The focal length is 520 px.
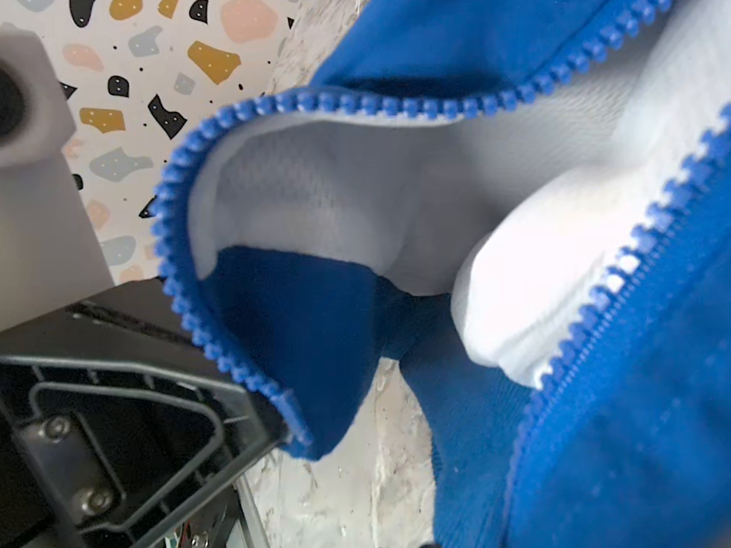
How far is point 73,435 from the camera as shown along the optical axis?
6.16 inches

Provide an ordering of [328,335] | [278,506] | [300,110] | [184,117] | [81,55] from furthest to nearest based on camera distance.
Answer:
[184,117], [81,55], [278,506], [328,335], [300,110]

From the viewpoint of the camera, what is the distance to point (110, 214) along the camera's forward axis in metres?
0.705

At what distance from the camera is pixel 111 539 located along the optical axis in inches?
6.31

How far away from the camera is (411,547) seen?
24.7 centimetres

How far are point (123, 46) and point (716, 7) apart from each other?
68.8 cm

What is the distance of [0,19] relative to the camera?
0.614m

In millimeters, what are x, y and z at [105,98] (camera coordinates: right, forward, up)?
(-272, 663, 182)

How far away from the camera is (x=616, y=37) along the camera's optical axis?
0.234 ft

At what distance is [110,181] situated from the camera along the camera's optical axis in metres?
0.693

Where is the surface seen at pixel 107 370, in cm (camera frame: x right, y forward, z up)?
(-5.6, 13.8, -2.1)

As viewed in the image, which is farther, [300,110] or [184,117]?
[184,117]

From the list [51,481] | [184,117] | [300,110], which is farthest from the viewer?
[184,117]

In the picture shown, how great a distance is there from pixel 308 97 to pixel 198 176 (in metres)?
0.023

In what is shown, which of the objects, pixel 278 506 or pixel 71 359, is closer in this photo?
pixel 71 359

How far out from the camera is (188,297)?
10.2cm

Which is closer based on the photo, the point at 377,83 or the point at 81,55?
the point at 377,83

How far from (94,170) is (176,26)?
17.9 cm

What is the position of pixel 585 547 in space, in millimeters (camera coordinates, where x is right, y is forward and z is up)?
(30, 65, -35)

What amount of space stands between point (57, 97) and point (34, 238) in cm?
3.9

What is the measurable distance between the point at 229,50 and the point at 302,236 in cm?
63.1

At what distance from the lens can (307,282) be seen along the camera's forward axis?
0.395 feet

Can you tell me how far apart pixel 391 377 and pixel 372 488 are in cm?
5.5
